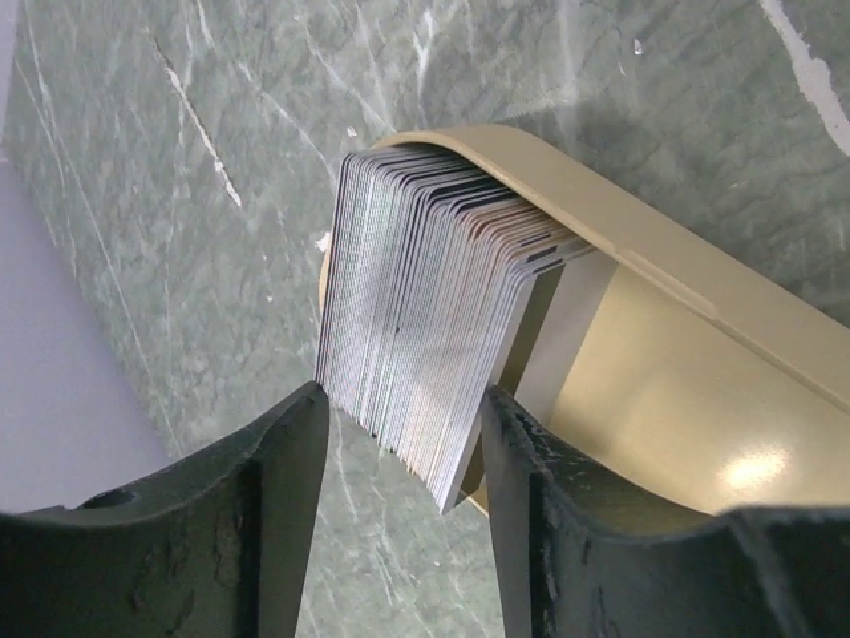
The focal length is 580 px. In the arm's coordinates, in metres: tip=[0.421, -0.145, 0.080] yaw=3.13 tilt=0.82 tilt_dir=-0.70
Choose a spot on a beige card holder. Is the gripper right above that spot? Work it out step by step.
Beige card holder: pixel (696, 378)
Going straight down, the gripper lands at: (433, 373)
Gap right in the image: about 0.054 m
Gap up in the image: about -0.005 m
Image right, in the arm's axes = (cos(yaw), sin(yaw)) = (cos(3.13), sin(3.13)) = (-1.000, 0.012)
Image up, in the arm's axes = (-sin(yaw), cos(yaw)) = (-0.012, -1.000)
Move = gap right * image right + gap up * image up = 0.054 * (-1.000, 0.012) + (-0.005) * (-0.012, -1.000) = (-0.054, 0.006) m
Target = tip + move = (0.421, -0.145) + (-0.054, 0.006) = (0.367, -0.139) m
Length of the move = sqrt((-0.054)^2 + 0.006^2) = 0.054 m
Lined up (within 0.02 m)? 0.054 >= 0.02, so no
